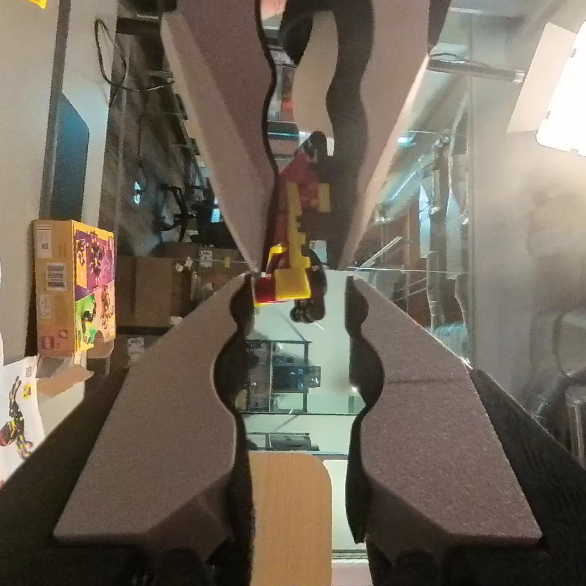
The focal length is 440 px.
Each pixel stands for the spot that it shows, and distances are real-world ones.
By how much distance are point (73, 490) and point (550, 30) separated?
0.978 metres

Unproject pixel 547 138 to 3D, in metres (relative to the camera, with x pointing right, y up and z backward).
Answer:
(0.492, 0.294, -0.875)

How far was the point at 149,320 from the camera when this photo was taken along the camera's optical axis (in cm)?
294.9

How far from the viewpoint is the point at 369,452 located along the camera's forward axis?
0.074 metres

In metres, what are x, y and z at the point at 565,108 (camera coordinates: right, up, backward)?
(0.506, 0.337, -0.841)

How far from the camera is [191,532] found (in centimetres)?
6.6

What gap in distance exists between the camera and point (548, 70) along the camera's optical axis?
819mm

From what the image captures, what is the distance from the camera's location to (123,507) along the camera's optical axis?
0.066 meters

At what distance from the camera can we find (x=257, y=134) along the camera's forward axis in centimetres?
11.4

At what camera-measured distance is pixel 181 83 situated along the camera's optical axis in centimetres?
11.3

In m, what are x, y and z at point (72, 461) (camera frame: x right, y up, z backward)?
(-0.037, -0.029, -0.074)

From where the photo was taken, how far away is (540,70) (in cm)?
81.6

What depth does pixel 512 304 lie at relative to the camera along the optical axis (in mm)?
3027
